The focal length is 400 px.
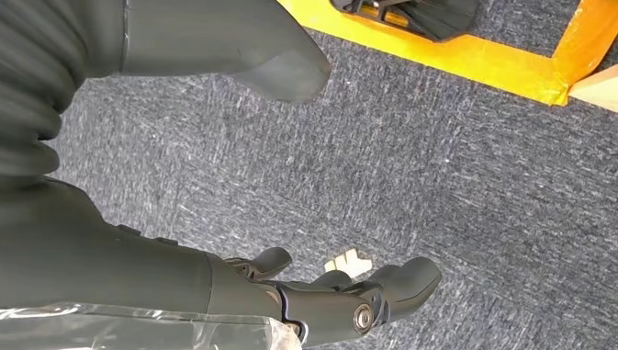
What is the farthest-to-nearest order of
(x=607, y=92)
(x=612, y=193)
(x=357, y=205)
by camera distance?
1. (x=357, y=205)
2. (x=612, y=193)
3. (x=607, y=92)

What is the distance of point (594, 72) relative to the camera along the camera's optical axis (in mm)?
540

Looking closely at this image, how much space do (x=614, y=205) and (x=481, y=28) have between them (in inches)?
13.09

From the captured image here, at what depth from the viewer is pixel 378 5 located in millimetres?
635

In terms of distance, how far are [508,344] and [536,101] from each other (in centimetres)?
41.1

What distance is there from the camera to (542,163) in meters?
0.59

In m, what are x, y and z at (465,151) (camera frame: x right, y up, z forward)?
(0.258, 0.039, 0.638)

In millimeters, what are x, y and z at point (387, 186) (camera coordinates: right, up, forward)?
(142, -20, 708)

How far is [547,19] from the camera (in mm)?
557

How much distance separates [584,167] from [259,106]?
578mm

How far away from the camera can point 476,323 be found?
67.4cm

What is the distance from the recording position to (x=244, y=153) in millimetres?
837

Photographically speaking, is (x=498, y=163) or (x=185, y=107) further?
(x=185, y=107)

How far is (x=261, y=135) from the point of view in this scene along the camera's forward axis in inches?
31.97

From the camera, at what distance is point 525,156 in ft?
1.96

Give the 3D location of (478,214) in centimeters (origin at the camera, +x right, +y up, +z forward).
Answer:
(28.4, -6.6, 64.3)

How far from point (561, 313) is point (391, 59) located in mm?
502

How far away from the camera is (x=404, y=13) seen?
62.0cm

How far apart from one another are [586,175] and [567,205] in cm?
5.1

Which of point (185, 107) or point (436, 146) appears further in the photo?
point (185, 107)

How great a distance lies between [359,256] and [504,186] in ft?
0.96

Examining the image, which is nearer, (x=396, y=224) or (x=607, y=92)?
(x=607, y=92)

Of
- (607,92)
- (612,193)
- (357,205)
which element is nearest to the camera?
(607,92)
